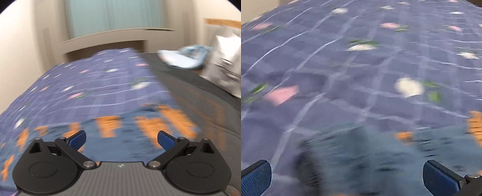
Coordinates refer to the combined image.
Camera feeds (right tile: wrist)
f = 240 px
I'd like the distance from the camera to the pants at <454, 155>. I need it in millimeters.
259 millimeters
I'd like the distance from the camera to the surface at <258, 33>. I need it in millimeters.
445 millimeters
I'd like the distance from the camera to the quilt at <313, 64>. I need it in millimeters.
377 millimeters
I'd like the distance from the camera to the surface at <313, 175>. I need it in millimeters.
203 millimeters
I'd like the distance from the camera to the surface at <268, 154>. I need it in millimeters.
215 millimeters
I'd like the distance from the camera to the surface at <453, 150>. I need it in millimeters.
263 millimeters
